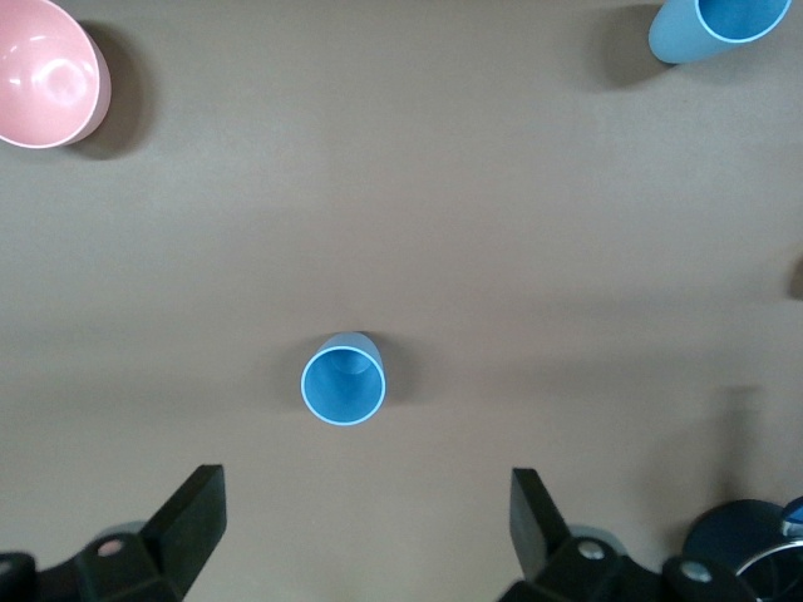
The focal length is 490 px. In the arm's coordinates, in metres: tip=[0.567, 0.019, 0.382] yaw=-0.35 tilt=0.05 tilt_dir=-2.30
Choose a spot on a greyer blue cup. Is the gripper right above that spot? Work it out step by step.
Greyer blue cup: pixel (344, 375)
Spot straight below the gripper: (398, 299)
Error right in the image: about -0.063 m
Error up in the image: about -0.087 m
Image right, in the arm's axes = (cos(yaw), sin(yaw)) = (cos(-0.35), sin(-0.35)) = (0.939, -0.343)
Image up, in the arm's axes = (-sin(yaw), cos(yaw)) = (0.343, 0.939)
Move = error right * image right + error up * image up = -0.063 * (0.939, -0.343) + (-0.087) * (0.343, 0.939) = (-0.089, -0.060) m
Goal = tip + move = (0.567, 0.019) + (-0.089, -0.060) = (0.478, -0.041) m
Length of the move = sqrt((-0.089)^2 + (-0.060)^2) = 0.107 m
Lined up (within 0.02 m)? 0.107 >= 0.02, so no
